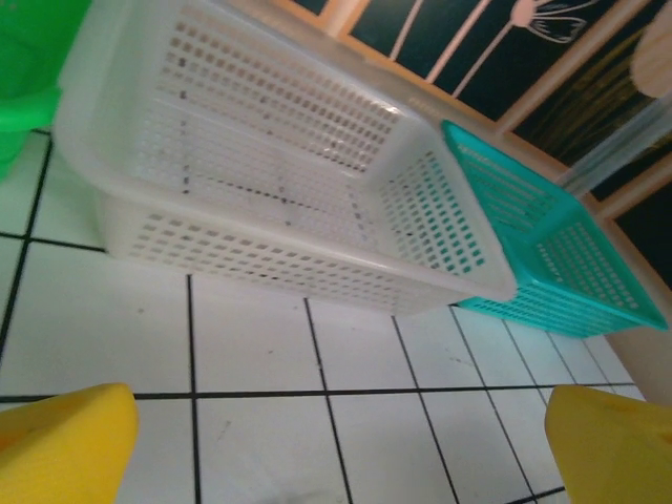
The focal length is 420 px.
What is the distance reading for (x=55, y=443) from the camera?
0.225ft

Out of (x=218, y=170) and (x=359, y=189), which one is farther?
(x=359, y=189)

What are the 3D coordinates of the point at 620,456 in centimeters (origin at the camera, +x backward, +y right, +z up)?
(-7.2, 5.0, -3.5)

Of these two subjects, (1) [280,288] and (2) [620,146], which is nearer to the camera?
(1) [280,288]

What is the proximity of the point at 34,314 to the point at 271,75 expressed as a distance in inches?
11.73

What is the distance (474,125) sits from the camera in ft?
2.187

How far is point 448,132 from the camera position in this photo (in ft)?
1.685

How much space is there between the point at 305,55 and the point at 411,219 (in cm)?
20.1

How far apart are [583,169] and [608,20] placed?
0.302 metres

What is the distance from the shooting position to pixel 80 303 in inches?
9.75

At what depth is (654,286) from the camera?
70.6cm

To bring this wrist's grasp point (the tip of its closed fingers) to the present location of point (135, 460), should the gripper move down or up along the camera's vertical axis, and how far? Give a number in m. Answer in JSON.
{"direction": "down", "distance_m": 0.074}

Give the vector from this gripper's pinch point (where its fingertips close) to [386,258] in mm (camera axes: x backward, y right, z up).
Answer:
(-170, 32, 31)

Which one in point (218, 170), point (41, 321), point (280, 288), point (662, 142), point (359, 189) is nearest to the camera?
point (41, 321)

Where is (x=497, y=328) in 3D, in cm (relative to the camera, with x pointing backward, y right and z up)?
(-50.8, 20.0, -9.0)

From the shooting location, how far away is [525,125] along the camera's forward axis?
2.288ft

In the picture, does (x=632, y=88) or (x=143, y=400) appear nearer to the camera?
(x=143, y=400)

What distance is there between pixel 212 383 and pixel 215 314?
51 millimetres

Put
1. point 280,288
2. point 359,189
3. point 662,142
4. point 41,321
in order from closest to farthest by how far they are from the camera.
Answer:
point 41,321 < point 280,288 < point 359,189 < point 662,142

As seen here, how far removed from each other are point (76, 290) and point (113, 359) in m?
0.050

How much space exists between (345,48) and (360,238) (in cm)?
25.1

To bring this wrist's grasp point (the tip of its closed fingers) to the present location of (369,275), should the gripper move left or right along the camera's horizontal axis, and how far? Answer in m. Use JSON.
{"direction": "right", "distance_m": 0.024}

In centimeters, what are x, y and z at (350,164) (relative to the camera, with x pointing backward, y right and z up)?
(-50.4, 2.0, 10.9)

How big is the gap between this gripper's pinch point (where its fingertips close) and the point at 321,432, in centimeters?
21.4

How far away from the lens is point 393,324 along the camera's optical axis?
1.316 ft

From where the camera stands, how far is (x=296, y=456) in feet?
0.878

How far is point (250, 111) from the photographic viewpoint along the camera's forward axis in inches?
16.91
